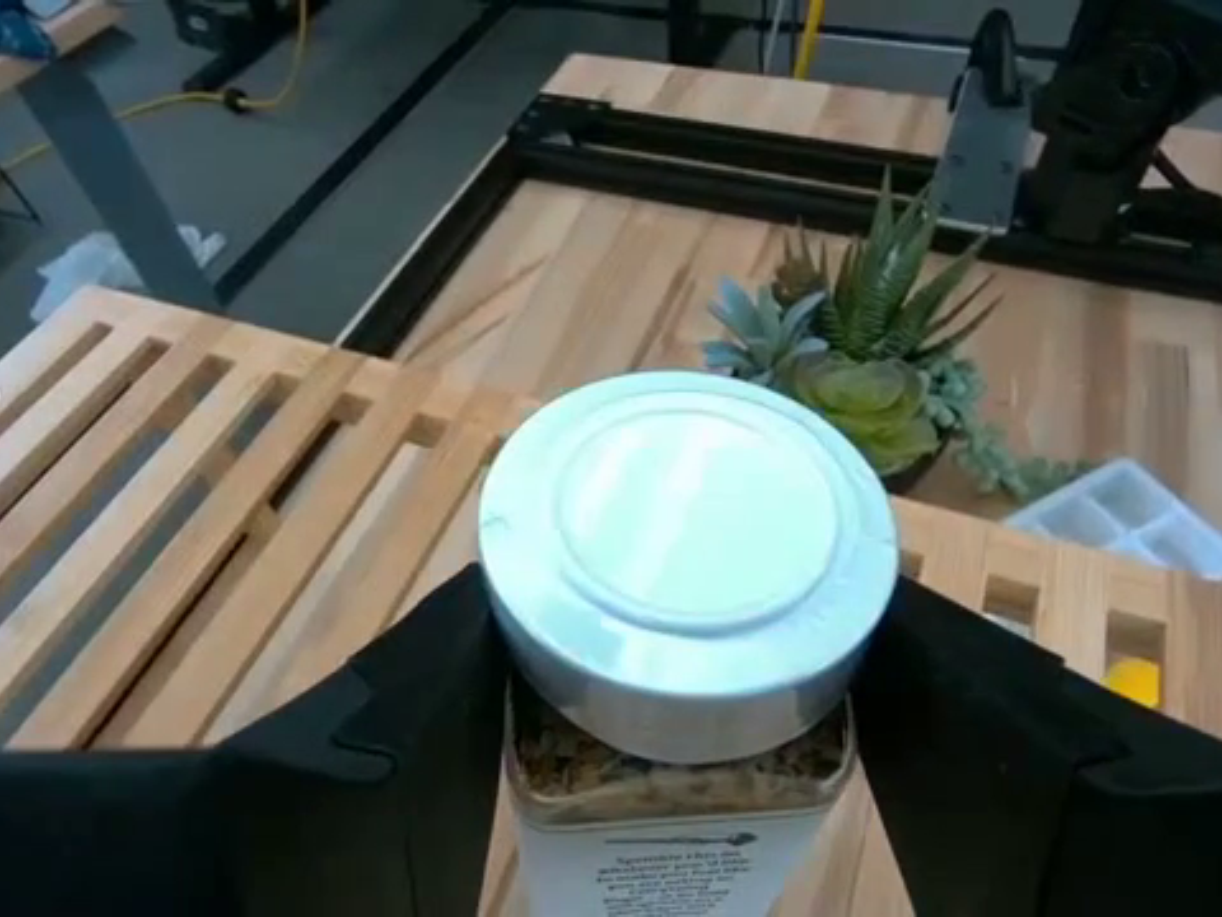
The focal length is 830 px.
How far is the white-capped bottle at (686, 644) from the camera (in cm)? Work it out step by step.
Physical span ≈ 3.5 cm
Endpoints: (510, 644), (864, 644)
Span in the image = 864 - 510 = 354 px
Distance = focal length × physical span / span in the image = 830 × 3.5 / 354 = 8.2 cm
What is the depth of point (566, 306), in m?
0.531
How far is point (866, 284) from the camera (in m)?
0.370
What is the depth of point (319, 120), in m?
2.322
